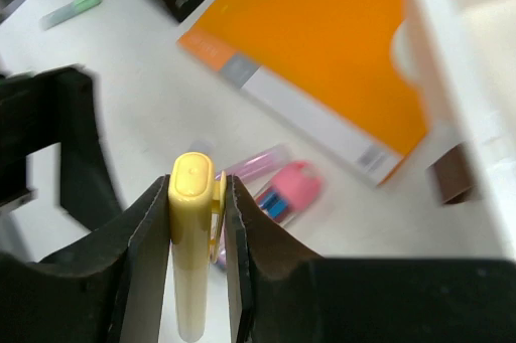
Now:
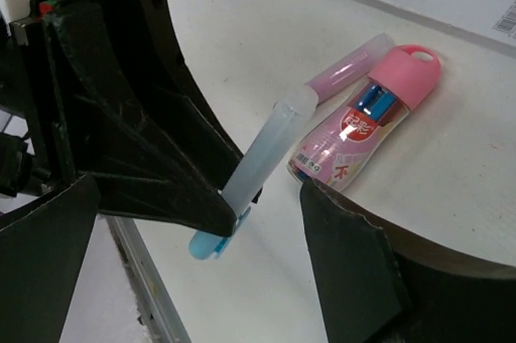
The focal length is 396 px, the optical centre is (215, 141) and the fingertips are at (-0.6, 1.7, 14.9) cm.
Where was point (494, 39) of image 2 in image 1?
[356, 169]
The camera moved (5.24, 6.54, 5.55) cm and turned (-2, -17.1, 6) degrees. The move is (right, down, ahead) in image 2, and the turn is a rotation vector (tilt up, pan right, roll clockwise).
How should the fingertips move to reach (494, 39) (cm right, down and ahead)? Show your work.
Same point in image 1: (356, 169)
Lens distortion: small
Corrected for the turn = (356, 169) rotated by (2, 17.1, -6) degrees = (512, 134)
Parallax in y = 134 - 39 = 95 px
Pixels from centre = 134 - 141 = -7 px
Depth = (focal length · move down - pixels from centre · move ahead) / parallax = (396 · 6.54 - (-7) · 5.55) / 95 = (2589.84 - (-38.85)) / 95 = 2628.69 / 95 = 27.7 cm
Right of the camera ≈ 19.8 cm
Down from the camera ≈ -7.3 cm
From the fingertips = (right, down, depth) - fingertips = (19.8, -7.3, 27.7) - (-0.6, 1.7, 14.9) = (20.4, -9.0, 12.8) cm
Between the fingers? no
